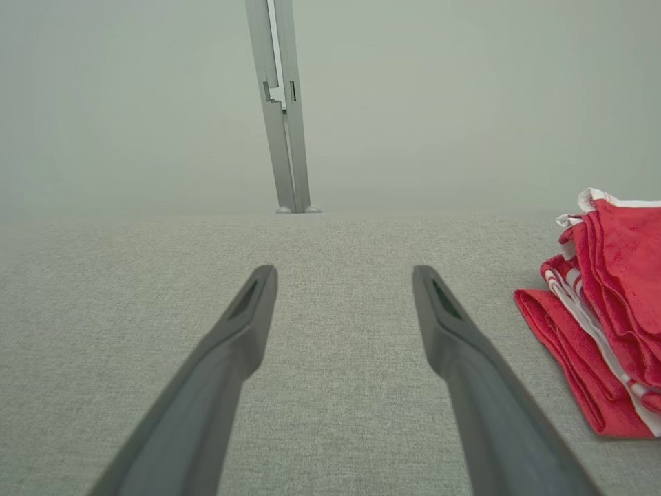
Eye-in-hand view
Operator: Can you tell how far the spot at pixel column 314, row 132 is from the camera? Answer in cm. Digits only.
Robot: 69.4
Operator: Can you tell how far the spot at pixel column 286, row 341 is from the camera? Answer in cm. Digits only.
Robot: 26.8
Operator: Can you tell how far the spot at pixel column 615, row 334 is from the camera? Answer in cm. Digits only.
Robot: 21.6
